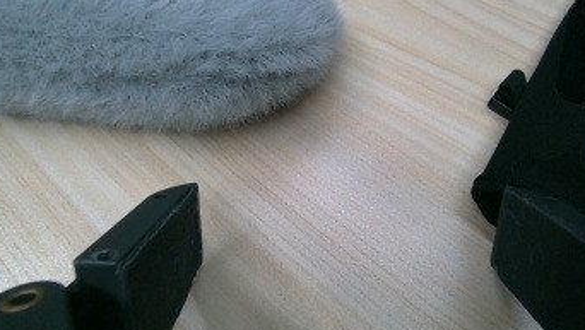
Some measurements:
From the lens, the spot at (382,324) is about 10cm away.
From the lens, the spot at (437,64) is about 14cm away.
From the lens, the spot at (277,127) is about 13cm away.
